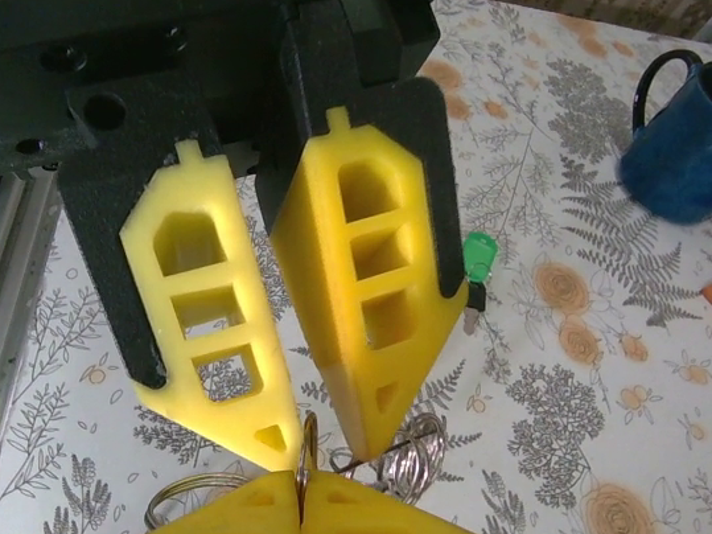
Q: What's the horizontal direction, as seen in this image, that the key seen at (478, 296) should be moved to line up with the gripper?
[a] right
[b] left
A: [b]
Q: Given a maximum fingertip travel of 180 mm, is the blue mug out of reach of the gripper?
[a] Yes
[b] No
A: [a]
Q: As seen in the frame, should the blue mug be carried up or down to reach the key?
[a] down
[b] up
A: [a]
